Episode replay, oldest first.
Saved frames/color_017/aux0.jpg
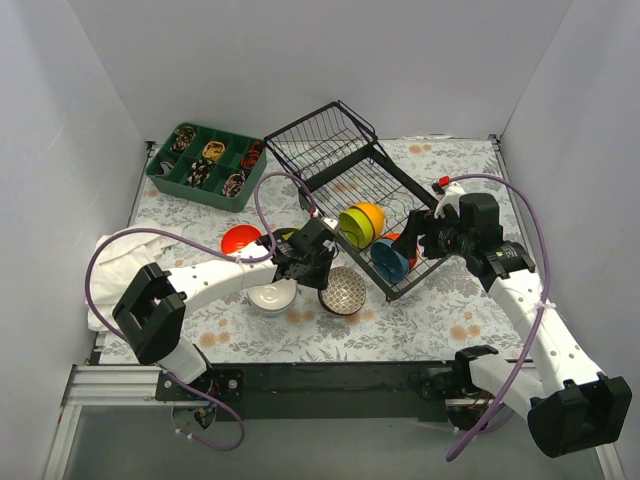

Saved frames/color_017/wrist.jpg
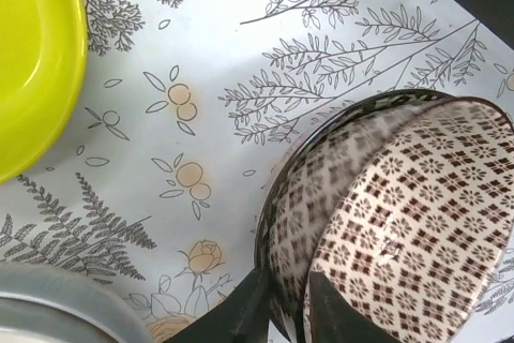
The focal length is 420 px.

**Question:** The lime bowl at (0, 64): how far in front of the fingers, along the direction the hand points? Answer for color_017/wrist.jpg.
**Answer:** 6.7cm

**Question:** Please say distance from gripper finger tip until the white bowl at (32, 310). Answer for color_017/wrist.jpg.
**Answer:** 8.5cm

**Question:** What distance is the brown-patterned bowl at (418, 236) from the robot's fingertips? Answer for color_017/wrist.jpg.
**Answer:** 7.3cm

